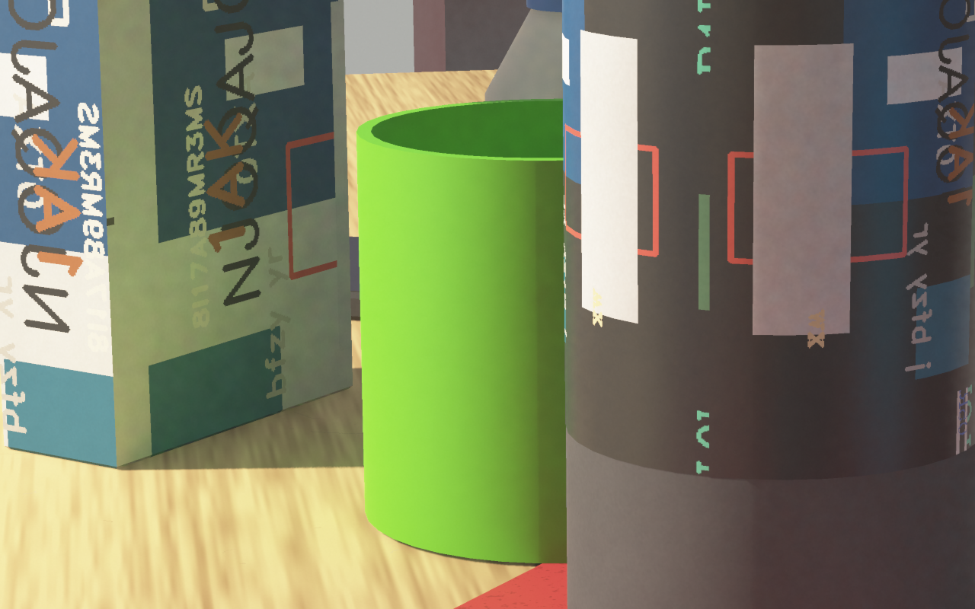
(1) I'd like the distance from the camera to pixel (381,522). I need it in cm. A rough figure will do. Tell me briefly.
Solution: Pixel (381,522) sits about 62 centimetres away.
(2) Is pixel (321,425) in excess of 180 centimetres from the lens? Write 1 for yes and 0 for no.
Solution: 0
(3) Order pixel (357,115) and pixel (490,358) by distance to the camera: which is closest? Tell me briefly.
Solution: That's pixel (490,358).
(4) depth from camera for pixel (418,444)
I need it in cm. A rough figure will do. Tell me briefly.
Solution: Close to 60 centimetres.
